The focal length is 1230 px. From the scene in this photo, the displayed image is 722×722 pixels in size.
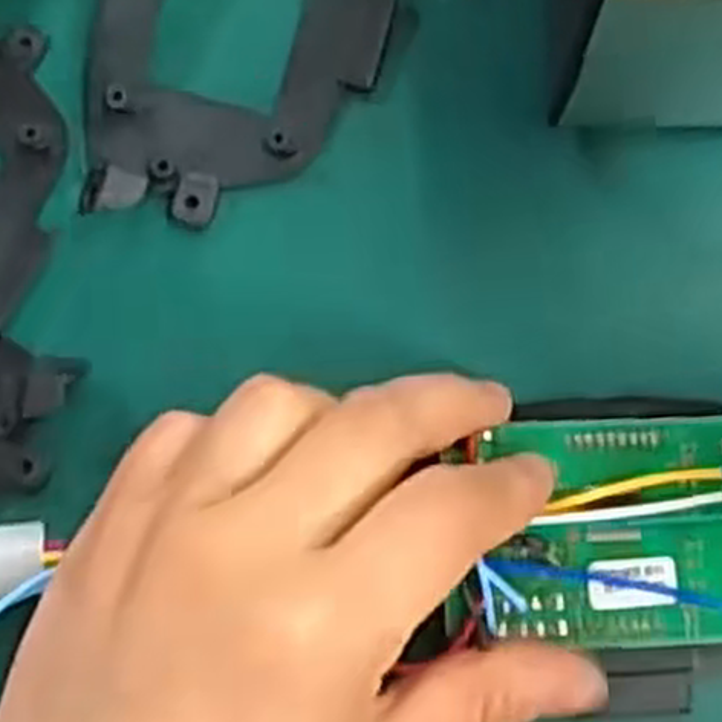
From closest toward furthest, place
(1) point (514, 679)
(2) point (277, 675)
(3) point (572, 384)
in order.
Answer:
1. (2) point (277, 675)
2. (1) point (514, 679)
3. (3) point (572, 384)

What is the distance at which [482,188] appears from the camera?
30.3 centimetres

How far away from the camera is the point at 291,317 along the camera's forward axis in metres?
0.30

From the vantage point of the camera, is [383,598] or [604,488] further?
[604,488]

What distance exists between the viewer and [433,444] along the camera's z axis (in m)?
0.26

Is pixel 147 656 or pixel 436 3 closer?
pixel 147 656

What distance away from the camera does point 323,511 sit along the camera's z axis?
0.24 metres

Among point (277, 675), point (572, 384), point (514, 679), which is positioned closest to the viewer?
point (277, 675)

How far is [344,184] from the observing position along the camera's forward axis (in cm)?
30.5

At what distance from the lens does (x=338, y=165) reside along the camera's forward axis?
0.31 metres

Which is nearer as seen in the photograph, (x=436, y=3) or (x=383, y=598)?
(x=383, y=598)

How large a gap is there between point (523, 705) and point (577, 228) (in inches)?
4.45

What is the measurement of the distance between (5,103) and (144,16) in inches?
1.63

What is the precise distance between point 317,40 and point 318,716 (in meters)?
0.17

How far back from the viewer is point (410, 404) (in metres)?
0.26

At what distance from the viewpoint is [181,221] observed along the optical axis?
30.0 cm

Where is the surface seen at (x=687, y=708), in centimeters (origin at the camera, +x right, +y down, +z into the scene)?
(7.3, 7.7, 28.0)

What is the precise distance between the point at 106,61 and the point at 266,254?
6.3cm

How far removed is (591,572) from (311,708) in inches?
3.19

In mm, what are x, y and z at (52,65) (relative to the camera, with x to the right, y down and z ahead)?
(-78, -75, 310)

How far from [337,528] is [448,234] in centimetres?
9.3

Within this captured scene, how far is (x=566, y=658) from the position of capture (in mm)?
268

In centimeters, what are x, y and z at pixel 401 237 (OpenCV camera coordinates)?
(1.0, -3.1, 30.2)
